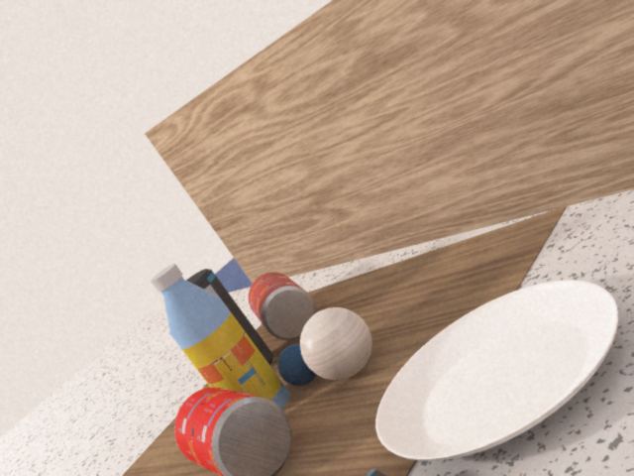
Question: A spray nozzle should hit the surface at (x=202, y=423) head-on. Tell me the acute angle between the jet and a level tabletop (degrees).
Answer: About 59 degrees

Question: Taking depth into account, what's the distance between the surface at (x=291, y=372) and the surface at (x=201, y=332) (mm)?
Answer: About 100mm

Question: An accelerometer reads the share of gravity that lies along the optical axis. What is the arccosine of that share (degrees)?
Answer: About 78 degrees

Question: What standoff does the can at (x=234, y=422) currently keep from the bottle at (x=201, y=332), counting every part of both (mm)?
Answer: About 7mm

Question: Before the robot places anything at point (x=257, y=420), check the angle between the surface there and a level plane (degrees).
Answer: About 90 degrees

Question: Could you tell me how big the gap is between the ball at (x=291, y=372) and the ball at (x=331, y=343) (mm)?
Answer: About 13mm

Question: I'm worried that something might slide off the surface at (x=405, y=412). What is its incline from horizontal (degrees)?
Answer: About 23 degrees

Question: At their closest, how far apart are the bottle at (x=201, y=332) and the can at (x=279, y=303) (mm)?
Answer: About 101mm

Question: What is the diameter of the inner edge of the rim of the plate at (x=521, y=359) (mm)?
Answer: About 195mm

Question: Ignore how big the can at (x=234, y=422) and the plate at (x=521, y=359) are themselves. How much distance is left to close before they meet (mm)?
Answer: About 97mm

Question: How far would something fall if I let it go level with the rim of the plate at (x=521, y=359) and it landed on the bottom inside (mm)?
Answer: About 17mm

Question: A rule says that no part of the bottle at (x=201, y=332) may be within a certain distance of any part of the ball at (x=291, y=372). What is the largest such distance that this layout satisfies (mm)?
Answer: About 4mm

